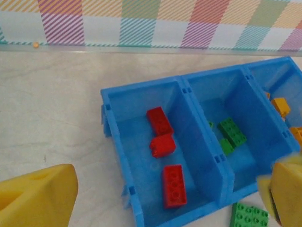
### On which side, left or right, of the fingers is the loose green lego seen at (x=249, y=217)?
Easy: right.

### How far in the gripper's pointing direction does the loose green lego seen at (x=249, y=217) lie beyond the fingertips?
21 cm along the approach axis.

